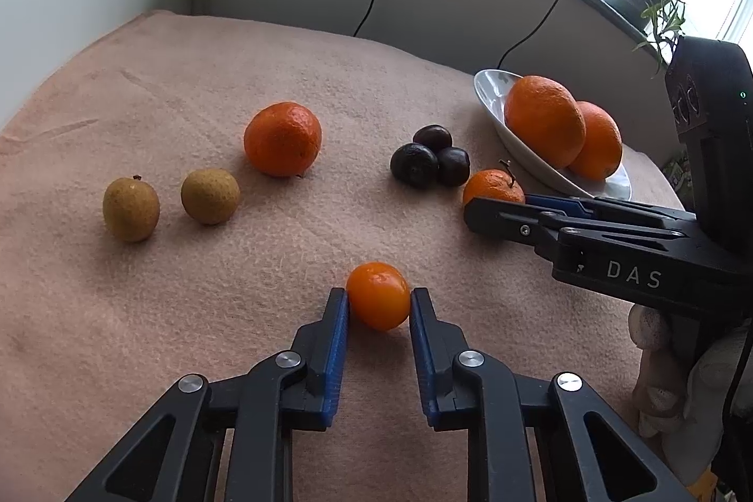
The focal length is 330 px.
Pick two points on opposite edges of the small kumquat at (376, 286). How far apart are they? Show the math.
Real size: about 2.7 cm
Endpoints: (371, 261), (387, 331)
Size in the image = sqrt((387 - 371)^2 + (331 - 261)^2) = 72 px
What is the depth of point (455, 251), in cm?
16.3
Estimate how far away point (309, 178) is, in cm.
16.9
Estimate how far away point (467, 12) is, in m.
0.405
